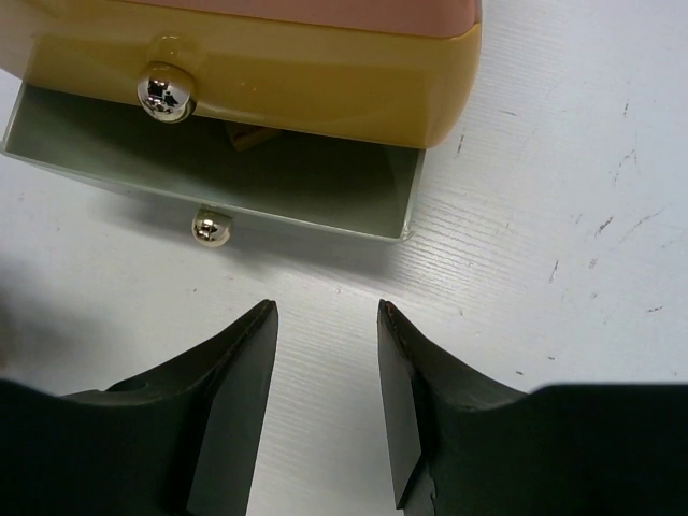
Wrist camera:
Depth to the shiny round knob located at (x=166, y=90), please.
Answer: Its depth is about 16.1 cm.
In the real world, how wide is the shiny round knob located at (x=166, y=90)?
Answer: Something like 2.2 cm.
